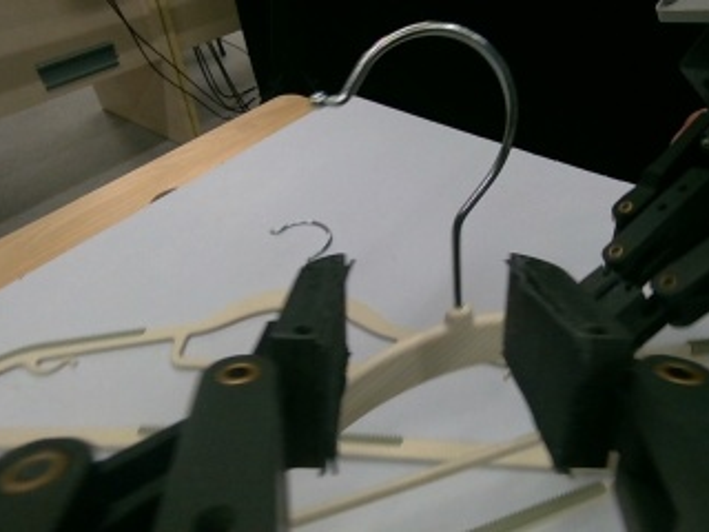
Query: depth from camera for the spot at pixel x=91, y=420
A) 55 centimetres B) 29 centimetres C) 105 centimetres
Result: B
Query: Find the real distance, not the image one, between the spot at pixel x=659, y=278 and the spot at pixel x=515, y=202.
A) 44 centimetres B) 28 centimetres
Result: B
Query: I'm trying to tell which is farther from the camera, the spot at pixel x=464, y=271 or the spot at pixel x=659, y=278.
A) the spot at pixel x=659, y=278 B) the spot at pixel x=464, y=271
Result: B
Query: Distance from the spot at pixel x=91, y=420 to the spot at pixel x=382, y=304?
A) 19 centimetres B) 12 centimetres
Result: A
